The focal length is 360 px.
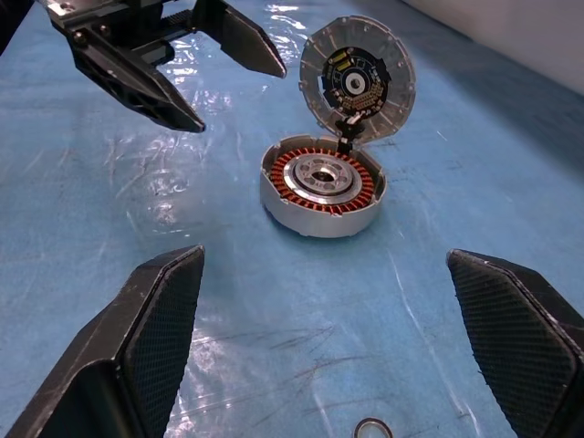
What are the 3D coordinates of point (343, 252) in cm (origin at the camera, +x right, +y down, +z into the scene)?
(3.9, 2.2, 25.7)

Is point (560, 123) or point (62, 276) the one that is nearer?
point (62, 276)

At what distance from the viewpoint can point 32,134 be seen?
329 mm

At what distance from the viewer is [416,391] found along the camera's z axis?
0.194m

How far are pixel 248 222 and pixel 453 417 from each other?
0.176 m

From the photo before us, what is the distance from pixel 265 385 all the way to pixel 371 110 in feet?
0.660

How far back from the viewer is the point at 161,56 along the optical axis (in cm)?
22.3

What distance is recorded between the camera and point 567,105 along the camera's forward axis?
0.465 m

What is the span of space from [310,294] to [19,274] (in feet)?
0.606

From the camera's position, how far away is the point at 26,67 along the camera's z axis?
412 millimetres

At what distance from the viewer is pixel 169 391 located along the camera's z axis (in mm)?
74

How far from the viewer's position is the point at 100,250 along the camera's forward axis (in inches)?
9.63

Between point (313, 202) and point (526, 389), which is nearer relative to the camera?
point (526, 389)

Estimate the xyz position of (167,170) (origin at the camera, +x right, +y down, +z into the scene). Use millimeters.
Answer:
(-103, -44, 308)

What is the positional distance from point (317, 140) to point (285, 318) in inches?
6.01

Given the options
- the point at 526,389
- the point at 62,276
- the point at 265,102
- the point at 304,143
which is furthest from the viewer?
the point at 265,102

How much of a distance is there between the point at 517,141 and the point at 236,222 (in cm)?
33.2

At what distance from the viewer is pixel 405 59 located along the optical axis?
230 millimetres

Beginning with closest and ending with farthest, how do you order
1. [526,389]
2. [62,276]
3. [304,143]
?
[526,389]
[62,276]
[304,143]

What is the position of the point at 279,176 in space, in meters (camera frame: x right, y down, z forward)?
(-0.006, -0.033, 0.268)

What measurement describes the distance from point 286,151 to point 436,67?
36.1 cm

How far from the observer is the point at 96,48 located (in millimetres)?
174

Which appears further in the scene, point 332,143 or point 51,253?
point 332,143
